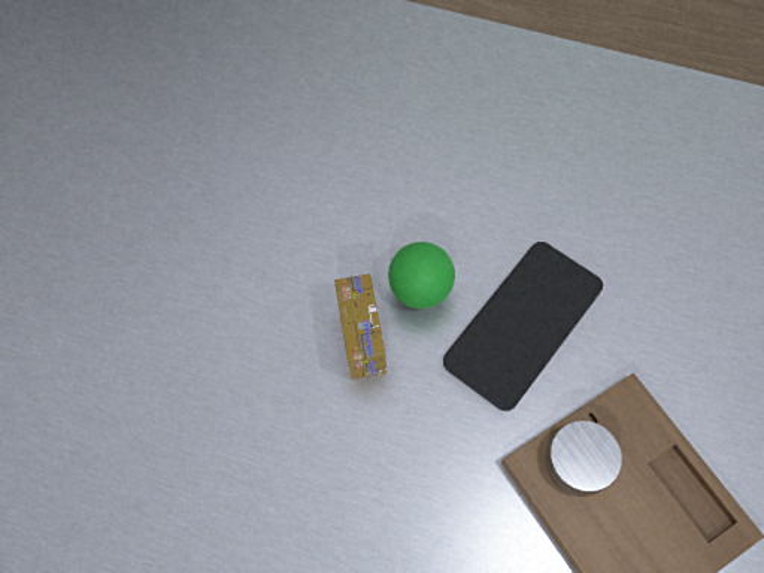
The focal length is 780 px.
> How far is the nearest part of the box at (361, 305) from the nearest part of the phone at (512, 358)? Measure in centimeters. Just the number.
4.8
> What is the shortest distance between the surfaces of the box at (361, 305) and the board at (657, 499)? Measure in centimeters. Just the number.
11.7
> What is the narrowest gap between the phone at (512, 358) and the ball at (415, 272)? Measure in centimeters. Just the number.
3.0
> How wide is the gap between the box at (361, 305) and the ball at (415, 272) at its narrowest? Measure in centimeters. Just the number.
1.5
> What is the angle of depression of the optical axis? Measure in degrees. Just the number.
66
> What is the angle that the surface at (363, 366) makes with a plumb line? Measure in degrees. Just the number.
0
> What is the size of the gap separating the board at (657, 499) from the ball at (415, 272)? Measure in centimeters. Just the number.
13.3
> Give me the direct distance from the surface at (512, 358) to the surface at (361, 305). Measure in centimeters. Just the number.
13.4
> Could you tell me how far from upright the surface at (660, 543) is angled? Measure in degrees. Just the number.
90
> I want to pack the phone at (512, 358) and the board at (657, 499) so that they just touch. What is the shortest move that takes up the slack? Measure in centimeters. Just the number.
3.0
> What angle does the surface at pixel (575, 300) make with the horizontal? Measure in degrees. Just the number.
0
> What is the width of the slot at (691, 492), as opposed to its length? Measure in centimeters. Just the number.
2.9
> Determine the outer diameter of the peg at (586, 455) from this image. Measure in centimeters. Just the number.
5.2
